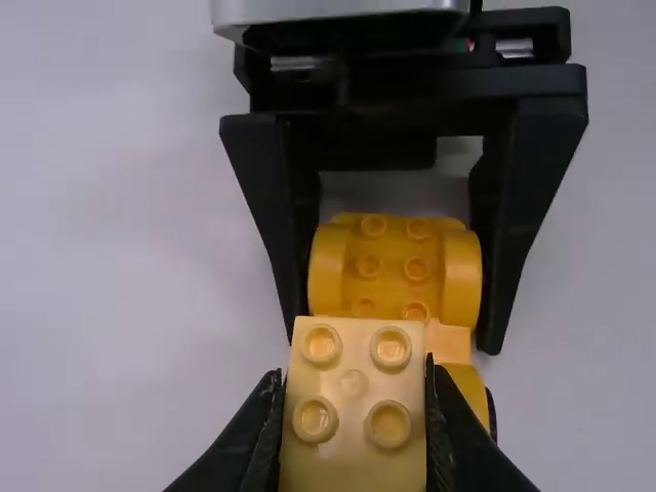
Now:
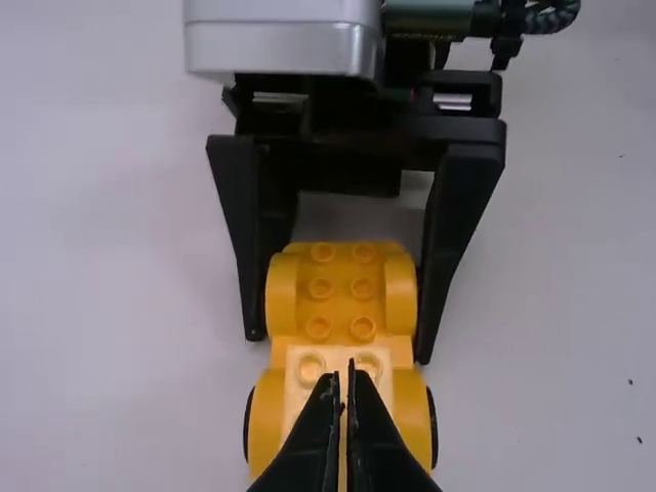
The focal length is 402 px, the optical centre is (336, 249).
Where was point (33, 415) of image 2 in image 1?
[36, 434]
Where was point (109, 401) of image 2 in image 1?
[116, 414]
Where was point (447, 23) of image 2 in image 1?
moved
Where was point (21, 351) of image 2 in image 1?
[17, 364]
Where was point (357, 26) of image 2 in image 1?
out of view
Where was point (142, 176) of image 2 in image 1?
[132, 162]
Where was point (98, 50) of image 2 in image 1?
[72, 25]
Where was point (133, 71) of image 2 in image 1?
[112, 45]
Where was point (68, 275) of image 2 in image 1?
[61, 277]
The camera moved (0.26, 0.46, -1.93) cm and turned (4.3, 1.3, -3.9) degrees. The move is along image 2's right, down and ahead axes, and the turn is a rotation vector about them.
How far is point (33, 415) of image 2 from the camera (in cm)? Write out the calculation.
Match in image 1: (36, 434)
Lens distortion: small
With the camera's turn undone = (36, 434) rotated by (-4.3, -1.3, 3.9) degrees = (-4, 453)
Shift in y = 453 - 415 = 38 px
Pixels from centre = 453 - 249 = 204 px
Depth = (focal length · move down - pixels from centre · move ahead) / shift = (402 · 0.46 - 204 · (-1.93)) / 38 = (184.92 - (-393.72)) / 38 = 578.64 / 38 = 15.2 cm
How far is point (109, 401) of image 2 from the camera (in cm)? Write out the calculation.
Match in image 1: (116, 414)
Lens distortion: small
With the camera's turn undone = (116, 414) rotated by (-4.3, -1.3, 3.9) degrees = (84, 436)
Shift in y = 436 - 401 = 35 px
Pixels from centre = 436 - 249 = 187 px
Depth = (focal length · move down - pixels from centre · move ahead) / shift = (402 · 0.46 - 187 · (-1.93)) / 35 = (184.92 - (-360.91)) / 35 = 545.83 / 35 = 15.6 cm
